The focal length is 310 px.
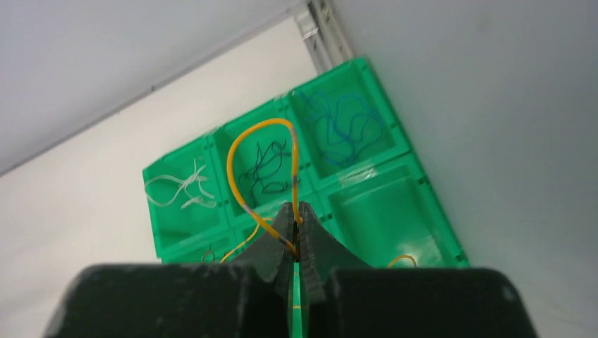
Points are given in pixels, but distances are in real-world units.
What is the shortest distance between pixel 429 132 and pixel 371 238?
199 millimetres

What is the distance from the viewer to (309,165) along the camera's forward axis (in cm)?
38.9

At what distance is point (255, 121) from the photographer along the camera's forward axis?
0.480 metres

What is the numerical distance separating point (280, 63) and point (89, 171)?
0.446 m

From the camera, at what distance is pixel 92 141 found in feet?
2.076

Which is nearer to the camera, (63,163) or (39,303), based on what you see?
(39,303)

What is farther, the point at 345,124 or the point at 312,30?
the point at 312,30

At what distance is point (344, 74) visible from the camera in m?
0.447

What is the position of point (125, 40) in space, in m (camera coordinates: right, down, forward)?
(-0.289, -0.218, 0.501)

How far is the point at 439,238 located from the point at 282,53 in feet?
1.274

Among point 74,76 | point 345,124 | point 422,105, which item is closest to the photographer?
point 422,105

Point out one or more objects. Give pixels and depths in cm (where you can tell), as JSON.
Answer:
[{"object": "yellow-orange cable", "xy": [230, 165]}, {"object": "green bin", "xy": [384, 211], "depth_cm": 41.9}]

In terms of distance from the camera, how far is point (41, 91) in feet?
1.772

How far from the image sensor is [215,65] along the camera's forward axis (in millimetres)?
572

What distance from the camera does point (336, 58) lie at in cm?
51.1

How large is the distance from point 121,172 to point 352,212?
45.5 centimetres

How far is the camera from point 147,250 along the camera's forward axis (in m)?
0.534

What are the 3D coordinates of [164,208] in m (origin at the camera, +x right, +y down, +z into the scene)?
(-0.205, 0.056, 0.461)
